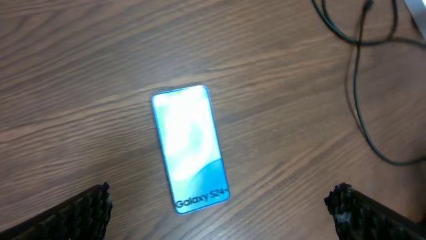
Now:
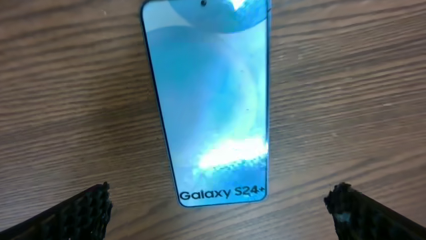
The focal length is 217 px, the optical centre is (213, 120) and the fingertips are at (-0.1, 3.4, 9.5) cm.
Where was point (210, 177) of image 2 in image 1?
[193, 186]
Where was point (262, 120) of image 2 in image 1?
[216, 145]
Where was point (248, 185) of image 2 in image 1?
[217, 188]
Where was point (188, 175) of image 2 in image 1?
[179, 187]
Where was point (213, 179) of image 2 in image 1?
[195, 188]
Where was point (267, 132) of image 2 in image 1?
[219, 151]
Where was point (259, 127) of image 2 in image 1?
[215, 149]
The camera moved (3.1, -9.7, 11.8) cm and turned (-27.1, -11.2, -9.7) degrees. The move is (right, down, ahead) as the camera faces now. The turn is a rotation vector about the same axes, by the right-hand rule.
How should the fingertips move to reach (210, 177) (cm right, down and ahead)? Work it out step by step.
In image 1: (193, 186)
Lens distortion: small
With the camera's turn undone = (193, 186) rotated by (27.1, 11.2, 9.7) degrees = (234, 81)
Shift in y = 81 − 177 = -96 px
Pixels from centre = 81 − 120 = -39 px
Depth = (focal length × move down − pixels from centre × move ahead) / shift = (217 × (-9.7) − (-39) × 11.8) / (-96) = (-2104.9 − (-460.2)) / (-96) = -1644.7 / (-96) = 17.1 cm
Right of the camera = (x − centre x) × depth / focal length = (210 − 213) × 17.1 / 217 = -0.2 cm
Down from the camera = (y − centre y) × depth / focal length = (177 − 120) × 17.1 / 217 = 4.5 cm
Offset = (right, down, depth) − fingertips = (-0.2, 4.5, 17.1) − (-0.1, 3.4, 9.5) = (-0.1, 1.1, 7.6) cm
Between the fingers? no
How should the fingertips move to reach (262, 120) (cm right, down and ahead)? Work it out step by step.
In image 1: (216, 145)
Lens distortion: small
With the camera's turn undone = (216, 145) rotated by (27.1, 11.2, 9.7) degrees = (266, 42)
Shift in y = 42 − 120 = -78 px
Pixels from centre = 42 − 120 = -78 px
Depth = (focal length × move down − pixels from centre × move ahead) / shift = (217 × (-9.7) − (-78) × 11.8) / (-78) = (-2104.9 − (-920.4)) / (-78) = -1184.5 / (-78) = 15.2 cm
Right of the camera = (x − centre x) × depth / focal length = (262 − 213) × 15.2 / 217 = 3.4 cm
Down from the camera = (y − centre y) × depth / focal length = (120 − 120) × 15.2 / 217 = 0.0 cm
Offset = (right, down, depth) − fingertips = (3.4, 0.0, 15.2) − (-0.1, 3.4, 9.5) = (3.5, -3.4, 5.7) cm
Between the fingers? no
